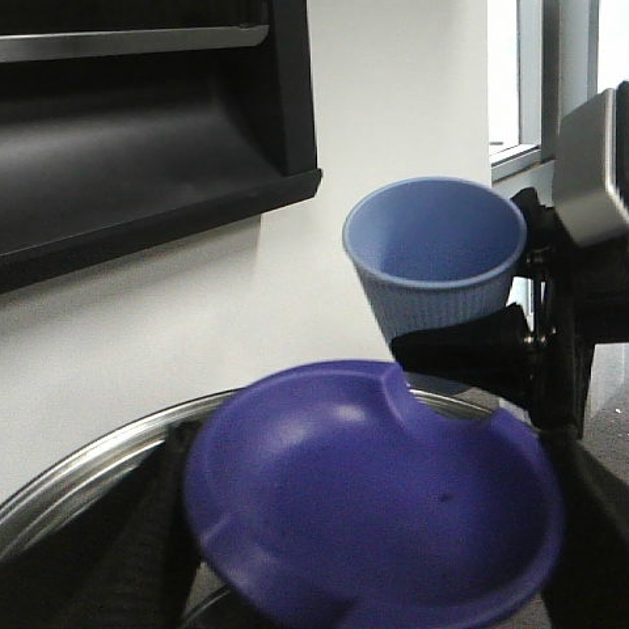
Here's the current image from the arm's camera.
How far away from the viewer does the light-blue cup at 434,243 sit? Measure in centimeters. 36.8 cm
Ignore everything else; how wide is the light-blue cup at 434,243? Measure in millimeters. 86 mm
